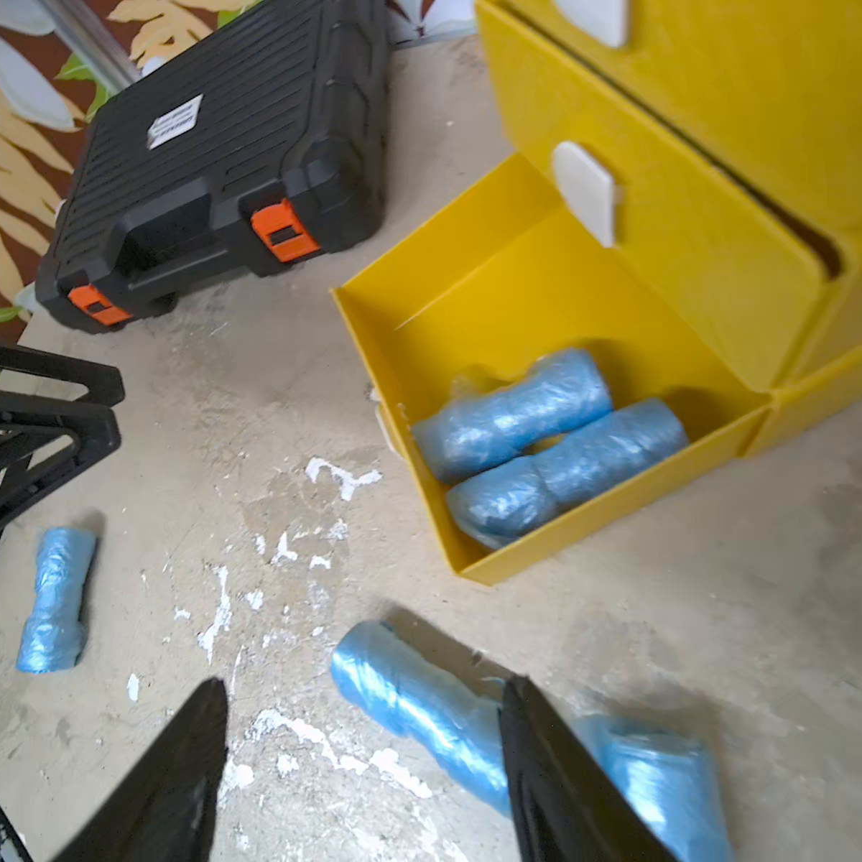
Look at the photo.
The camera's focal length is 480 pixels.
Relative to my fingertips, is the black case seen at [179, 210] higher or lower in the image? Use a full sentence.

The black case seen at [179, 210] is higher in the image.

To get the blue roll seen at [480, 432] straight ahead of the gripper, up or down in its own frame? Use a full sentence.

In gripper coordinates, pointing straight at the blue roll seen at [480, 432] requires the gripper to move down.

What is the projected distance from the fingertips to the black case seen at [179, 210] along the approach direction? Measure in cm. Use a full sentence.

The forward distance from the fingertips along the tool axis to the black case seen at [179, 210] is 39.8 cm.

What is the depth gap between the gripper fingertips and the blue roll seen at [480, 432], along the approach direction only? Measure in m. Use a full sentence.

The axial distance from the jaws to the blue roll seen at [480, 432] is 0.167 m.

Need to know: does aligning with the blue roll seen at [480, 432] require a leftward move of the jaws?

No.

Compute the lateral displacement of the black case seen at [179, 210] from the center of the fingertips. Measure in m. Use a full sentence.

The horizontal offset in the image from the tool tip to the black case seen at [179, 210] is 0.164 m to the left.

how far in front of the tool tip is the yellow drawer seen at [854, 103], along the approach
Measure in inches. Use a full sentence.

The gripper's remaining advance to be level with the yellow drawer seen at [854, 103] is 1.8 in.

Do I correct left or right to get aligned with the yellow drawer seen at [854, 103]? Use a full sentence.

The lateral correction needed for the yellow drawer seen at [854, 103] is to the right.

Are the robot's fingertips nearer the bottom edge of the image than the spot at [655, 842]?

No.

